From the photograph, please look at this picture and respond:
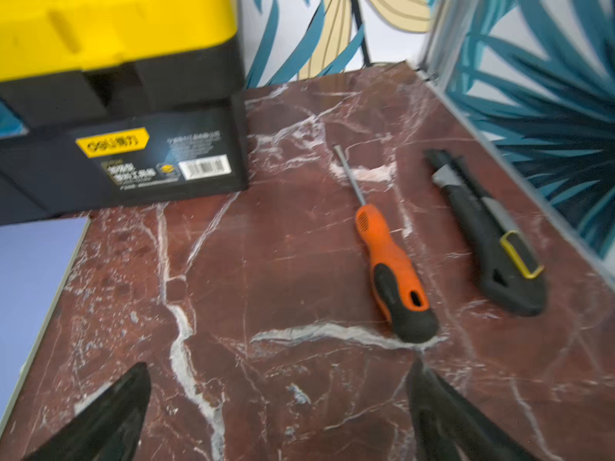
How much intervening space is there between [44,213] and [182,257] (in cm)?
15.6

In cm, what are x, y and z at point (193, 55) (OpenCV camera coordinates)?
(-6.5, -9.3, 13.9)

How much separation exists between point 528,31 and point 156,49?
14.66 inches

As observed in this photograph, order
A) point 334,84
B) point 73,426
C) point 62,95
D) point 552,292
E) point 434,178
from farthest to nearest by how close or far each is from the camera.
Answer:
point 334,84
point 434,178
point 552,292
point 62,95
point 73,426

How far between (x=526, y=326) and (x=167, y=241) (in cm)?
28.0

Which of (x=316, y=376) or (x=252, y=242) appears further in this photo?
(x=252, y=242)

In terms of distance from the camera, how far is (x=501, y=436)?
0.069 m

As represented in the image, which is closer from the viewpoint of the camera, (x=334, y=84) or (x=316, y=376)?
(x=316, y=376)

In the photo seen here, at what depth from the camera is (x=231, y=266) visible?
0.697ft

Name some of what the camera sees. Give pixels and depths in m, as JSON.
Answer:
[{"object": "orange screwdriver", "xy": [389, 263], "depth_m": 0.183}, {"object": "utility knife", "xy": [489, 235], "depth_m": 0.207}]

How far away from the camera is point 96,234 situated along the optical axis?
0.753ft

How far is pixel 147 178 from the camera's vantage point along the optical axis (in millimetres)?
214

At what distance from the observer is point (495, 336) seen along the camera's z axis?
18.8 cm

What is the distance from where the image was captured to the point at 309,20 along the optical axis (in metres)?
0.358

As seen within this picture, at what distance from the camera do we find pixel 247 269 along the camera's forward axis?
21.1 cm

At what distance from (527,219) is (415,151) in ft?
0.358

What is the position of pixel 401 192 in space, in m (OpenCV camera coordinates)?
(0.086, -0.034, 0.256)

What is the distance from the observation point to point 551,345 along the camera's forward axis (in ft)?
0.609
